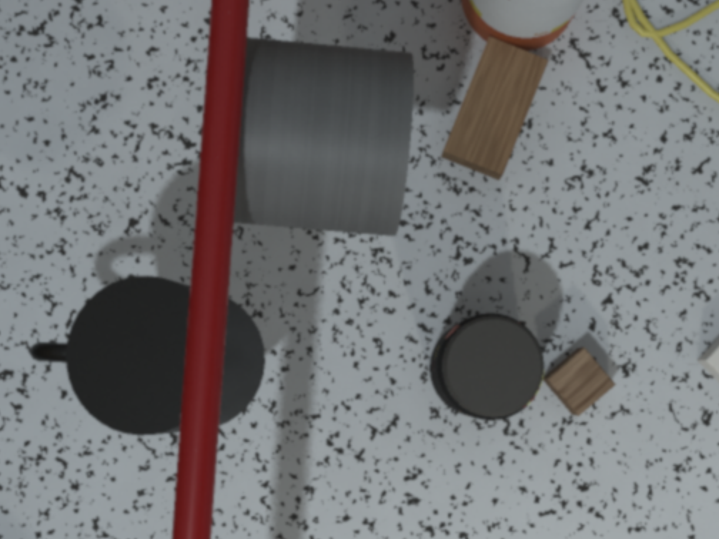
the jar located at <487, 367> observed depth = 0.83 m.
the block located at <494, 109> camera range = 0.93 m.
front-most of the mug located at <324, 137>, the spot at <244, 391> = The mug located at <324, 137>.
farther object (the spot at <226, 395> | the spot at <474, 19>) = The spot at <474, 19>.
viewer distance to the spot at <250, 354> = 0.80 m.
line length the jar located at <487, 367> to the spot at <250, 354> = 0.13 m.
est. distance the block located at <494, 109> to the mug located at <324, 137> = 0.28 m.
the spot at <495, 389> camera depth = 0.83 m.
